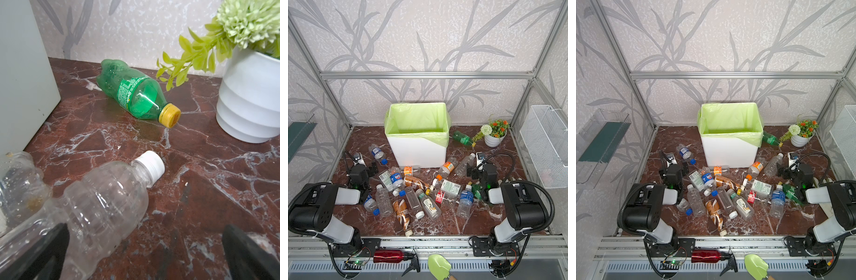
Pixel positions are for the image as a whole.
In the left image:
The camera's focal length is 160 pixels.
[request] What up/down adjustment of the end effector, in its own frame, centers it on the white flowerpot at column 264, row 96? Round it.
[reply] Estimate: 5 cm up.
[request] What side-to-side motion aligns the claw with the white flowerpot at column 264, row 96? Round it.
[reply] Probably 14 cm to the right.
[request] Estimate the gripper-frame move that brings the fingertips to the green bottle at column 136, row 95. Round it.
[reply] Head 1 cm to the left, 4 cm up and 17 cm forward.
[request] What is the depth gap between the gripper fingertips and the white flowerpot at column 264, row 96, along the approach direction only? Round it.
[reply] 12 cm ahead.
